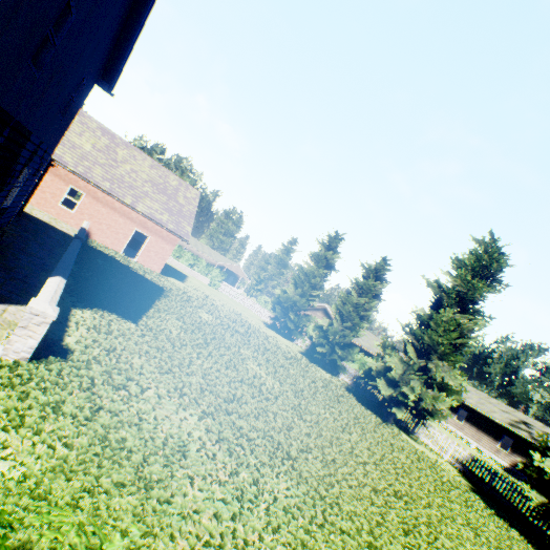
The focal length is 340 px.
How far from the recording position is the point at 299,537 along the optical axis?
5.40 meters

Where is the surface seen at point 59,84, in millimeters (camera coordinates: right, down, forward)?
(-5801, -5111, 8675)

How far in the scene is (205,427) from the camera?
7.05m

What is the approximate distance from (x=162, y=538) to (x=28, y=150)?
10.6 metres

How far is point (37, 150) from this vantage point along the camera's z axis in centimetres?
1039

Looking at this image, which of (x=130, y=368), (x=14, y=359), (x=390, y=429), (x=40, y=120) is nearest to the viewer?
(x=14, y=359)

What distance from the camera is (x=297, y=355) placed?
2780 centimetres

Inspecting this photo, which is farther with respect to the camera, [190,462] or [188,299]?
[188,299]

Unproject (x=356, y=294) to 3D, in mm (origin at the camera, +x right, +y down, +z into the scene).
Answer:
(6705, 1634, 28559)

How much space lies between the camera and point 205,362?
11435mm

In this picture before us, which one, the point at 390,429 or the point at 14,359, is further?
the point at 390,429

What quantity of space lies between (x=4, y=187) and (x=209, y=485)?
9881 mm

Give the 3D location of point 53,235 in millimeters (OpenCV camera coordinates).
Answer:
(-10944, -1933, 15837)

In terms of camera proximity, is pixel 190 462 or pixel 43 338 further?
pixel 43 338

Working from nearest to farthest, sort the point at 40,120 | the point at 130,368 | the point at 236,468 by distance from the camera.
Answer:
the point at 236,468
the point at 130,368
the point at 40,120

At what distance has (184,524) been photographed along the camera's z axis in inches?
171

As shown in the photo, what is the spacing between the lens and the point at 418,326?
74.4 feet

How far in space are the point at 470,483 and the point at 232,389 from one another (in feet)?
55.8

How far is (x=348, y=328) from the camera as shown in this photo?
2805 cm

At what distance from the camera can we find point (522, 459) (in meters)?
35.8

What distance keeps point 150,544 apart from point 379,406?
22421mm

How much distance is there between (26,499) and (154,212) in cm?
2349

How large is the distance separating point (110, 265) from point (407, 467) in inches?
660
